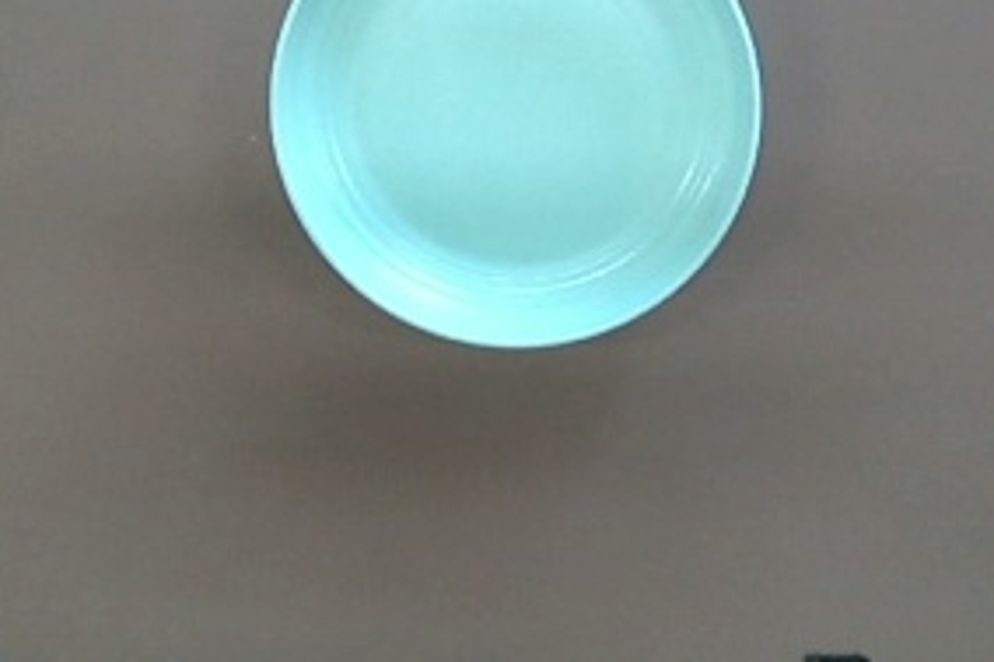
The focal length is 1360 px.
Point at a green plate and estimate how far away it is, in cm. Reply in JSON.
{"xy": [516, 85], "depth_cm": 56.5}
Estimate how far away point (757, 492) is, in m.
0.600
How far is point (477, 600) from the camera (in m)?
0.615
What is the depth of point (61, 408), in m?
0.605
